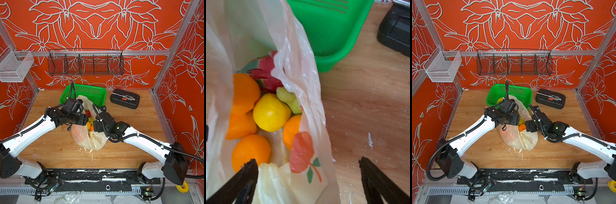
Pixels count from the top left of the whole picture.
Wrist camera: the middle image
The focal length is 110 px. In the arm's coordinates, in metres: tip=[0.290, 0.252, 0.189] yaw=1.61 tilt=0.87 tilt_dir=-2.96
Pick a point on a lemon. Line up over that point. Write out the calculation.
Lemon: at (271, 113)
Going straight down, the gripper lands at: (320, 154)
Offset right in the image ≈ -0.087 m
Offset up in the image ≈ 0.070 m
Image right, in the arm's axes = (cos(yaw), sin(yaw)) = (cos(1.61), sin(1.61)) = (-0.039, 0.999)
Image up, in the arm's axes = (-sin(yaw), cos(yaw)) = (-0.999, -0.039)
Move = offset right × image right + offset up × image up = -0.087 × (-0.039, 0.999) + 0.070 × (-0.999, -0.039) = (-0.067, -0.090) m
Target = tip + move = (0.290, 0.252) + (-0.067, -0.090) = (0.223, 0.162) m
Length of the move = √((-0.067)² + (-0.090)²) = 0.112 m
Lined up before the move (within 0.02 m)? 0.112 ≥ 0.02, so no
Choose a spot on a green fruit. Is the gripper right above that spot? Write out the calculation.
Green fruit: at (289, 100)
Going straight down, the gripper lands at: (320, 154)
Offset right in the image ≈ -0.054 m
Offset up in the image ≈ 0.096 m
Image right, in the arm's axes = (cos(yaw), sin(yaw)) = (cos(1.61), sin(1.61)) = (-0.039, 0.999)
Image up, in the arm's axes = (-sin(yaw), cos(yaw)) = (-0.999, -0.039)
Move = offset right × image right + offset up × image up = -0.054 × (-0.039, 0.999) + 0.096 × (-0.999, -0.039) = (-0.094, -0.058) m
Target = tip + move = (0.290, 0.252) + (-0.094, -0.058) = (0.196, 0.194) m
Length of the move = √((-0.094)² + (-0.058)²) = 0.110 m
Lined up (within 0.02 m)? 0.110 ≥ 0.02, so no
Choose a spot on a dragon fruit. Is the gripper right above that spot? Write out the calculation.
Dragon fruit: at (266, 74)
Going straight down, the gripper lands at: (320, 154)
Offset right in the image ≈ -0.102 m
Offset up in the image ≈ 0.148 m
Image right, in the arm's axes = (cos(yaw), sin(yaw)) = (cos(1.61), sin(1.61)) = (-0.039, 0.999)
Image up, in the arm's axes = (-sin(yaw), cos(yaw)) = (-0.999, -0.039)
Move = offset right × image right + offset up × image up = -0.102 × (-0.039, 0.999) + 0.148 × (-0.999, -0.039) = (-0.144, -0.108) m
Target = tip + move = (0.290, 0.252) + (-0.144, -0.108) = (0.146, 0.144) m
Length of the move = √((-0.144)² + (-0.108)²) = 0.180 m
Lined up (within 0.02 m)? 0.180 ≥ 0.02, so no
